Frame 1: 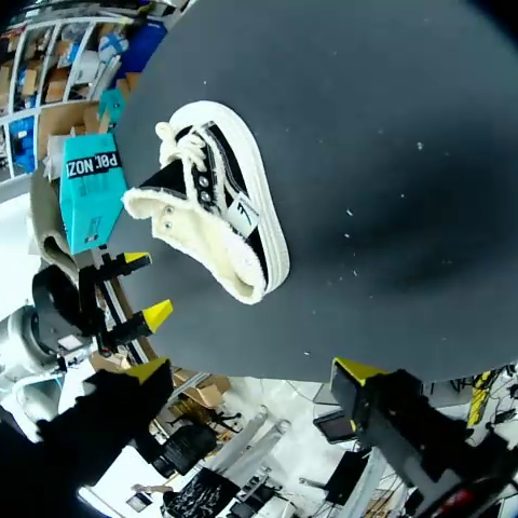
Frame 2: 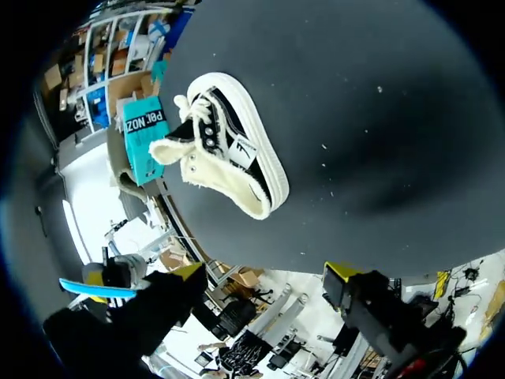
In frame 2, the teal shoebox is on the left.
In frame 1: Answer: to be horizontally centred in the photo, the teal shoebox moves right.
